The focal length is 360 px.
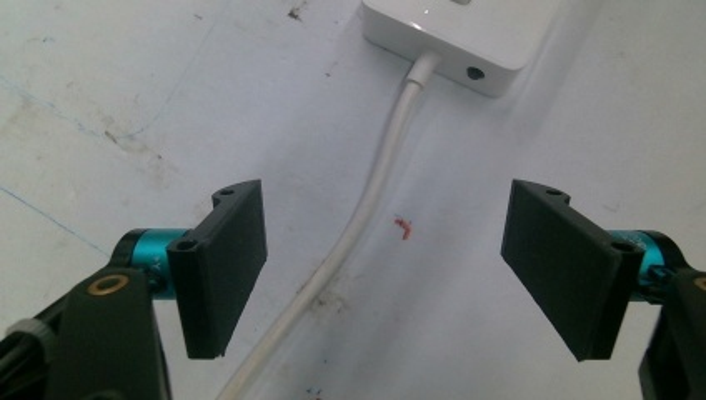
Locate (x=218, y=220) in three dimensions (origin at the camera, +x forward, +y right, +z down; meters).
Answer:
(0.082, -0.030, 0.005)

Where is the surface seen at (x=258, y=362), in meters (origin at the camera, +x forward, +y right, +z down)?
(0.175, -0.045, 0.080)

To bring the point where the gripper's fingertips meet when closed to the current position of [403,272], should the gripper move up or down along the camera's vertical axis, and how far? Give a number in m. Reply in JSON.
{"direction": "down", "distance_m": 0.029}

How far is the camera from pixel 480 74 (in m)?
0.17

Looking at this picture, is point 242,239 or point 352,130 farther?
point 352,130

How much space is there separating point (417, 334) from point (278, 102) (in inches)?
5.47

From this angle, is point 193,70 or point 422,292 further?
point 193,70

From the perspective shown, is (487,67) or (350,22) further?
(350,22)

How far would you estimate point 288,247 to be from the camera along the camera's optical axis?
0.601 feet

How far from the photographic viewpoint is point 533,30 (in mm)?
161

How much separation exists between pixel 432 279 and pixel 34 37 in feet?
0.89

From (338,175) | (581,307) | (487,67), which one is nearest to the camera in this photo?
(581,307)

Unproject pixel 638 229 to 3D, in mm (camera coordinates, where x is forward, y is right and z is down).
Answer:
(171, 137, 14)

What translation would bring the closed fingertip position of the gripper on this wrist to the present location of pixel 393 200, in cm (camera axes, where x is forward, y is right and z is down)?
(7.0, 1.1, -0.6)

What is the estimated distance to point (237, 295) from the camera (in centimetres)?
8.9

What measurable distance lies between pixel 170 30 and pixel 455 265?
20.7 cm

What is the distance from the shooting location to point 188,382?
0.18m

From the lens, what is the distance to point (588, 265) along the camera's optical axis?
0.247 feet

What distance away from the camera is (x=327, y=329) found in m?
0.17

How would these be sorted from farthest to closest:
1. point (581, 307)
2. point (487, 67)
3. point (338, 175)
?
1. point (338, 175)
2. point (487, 67)
3. point (581, 307)

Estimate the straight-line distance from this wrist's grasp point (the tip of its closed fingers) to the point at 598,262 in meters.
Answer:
0.06

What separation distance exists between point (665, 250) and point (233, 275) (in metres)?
0.10

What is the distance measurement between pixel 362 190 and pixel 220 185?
0.07 metres

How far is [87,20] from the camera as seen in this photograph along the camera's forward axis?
216 millimetres

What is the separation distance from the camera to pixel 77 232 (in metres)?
0.19

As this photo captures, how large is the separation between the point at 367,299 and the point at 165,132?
0.14 metres

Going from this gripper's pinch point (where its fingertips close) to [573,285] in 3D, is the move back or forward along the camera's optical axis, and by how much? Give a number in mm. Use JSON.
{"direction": "back", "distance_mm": 33}
